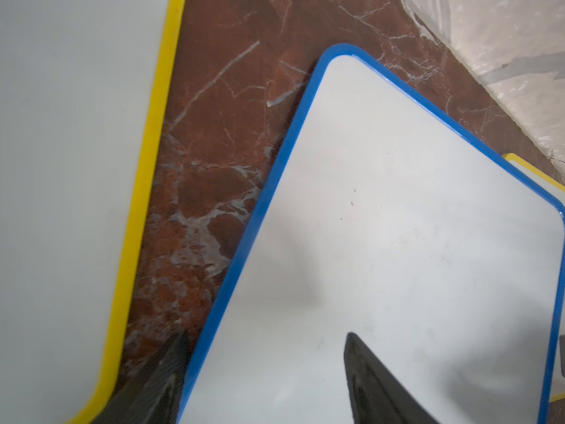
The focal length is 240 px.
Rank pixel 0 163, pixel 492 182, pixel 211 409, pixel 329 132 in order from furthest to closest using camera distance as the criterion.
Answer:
pixel 492 182 > pixel 329 132 > pixel 211 409 > pixel 0 163

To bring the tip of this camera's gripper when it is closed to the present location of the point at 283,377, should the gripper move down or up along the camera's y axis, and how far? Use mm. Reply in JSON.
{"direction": "down", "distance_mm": 25}

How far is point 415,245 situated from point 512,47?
207 mm

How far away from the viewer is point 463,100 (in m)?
0.20

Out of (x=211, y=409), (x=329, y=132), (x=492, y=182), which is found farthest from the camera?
(x=492, y=182)

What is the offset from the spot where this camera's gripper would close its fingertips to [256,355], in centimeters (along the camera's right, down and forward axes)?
(-0.4, 1.3, 1.5)

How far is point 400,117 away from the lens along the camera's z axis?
0.516 ft

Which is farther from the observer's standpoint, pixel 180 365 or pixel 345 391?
pixel 345 391

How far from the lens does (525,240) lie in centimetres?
21.8

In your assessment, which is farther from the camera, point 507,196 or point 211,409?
point 507,196

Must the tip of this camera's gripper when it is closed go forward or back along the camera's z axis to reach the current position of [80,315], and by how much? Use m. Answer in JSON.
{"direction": "back", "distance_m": 0.020}

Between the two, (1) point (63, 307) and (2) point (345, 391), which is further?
(2) point (345, 391)

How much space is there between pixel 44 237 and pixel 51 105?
4.0 centimetres

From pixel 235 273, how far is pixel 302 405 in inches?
2.91

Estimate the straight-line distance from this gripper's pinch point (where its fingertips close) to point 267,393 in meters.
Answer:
0.04

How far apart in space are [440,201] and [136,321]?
0.18 metres

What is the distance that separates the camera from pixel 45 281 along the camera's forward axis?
70 mm

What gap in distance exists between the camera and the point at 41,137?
70 millimetres

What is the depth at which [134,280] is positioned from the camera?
86 mm

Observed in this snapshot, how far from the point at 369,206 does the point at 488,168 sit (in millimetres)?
134

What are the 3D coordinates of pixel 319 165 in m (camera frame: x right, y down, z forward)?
(0.019, -0.023, 0.127)

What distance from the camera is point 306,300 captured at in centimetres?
12.4

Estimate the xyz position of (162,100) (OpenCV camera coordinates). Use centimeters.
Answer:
(-4.7, -4.1, 8.8)

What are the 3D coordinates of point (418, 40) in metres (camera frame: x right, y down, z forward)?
(0.094, -0.113, 0.174)

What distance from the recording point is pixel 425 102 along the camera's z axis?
0.559 ft

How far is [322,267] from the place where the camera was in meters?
0.13

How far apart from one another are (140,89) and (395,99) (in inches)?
5.71
